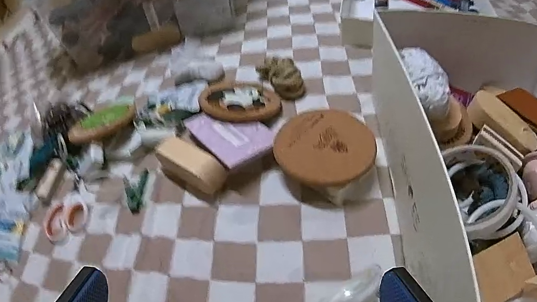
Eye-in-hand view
**Question:** Is a rightward sweep from the image centre the one that risks meeting the flat white tray located at (362, 10)?
[A] no
[B] yes
**Answer:** B

**Question:** From the camera's view, to catch the green clip before it topples sideways into the round cork lid, put the support on its right or left side?
[A] left
[B] right
**Answer:** B

**Question:** If I poke the green clip on its left side, will it slide toward the centre of the photo?
[A] no
[B] yes
**Answer:** B

**Question:** Would the flat white tray located at (362, 10) appear on the right or left if this photo were shown unmirrored?
[A] left
[B] right
**Answer:** B

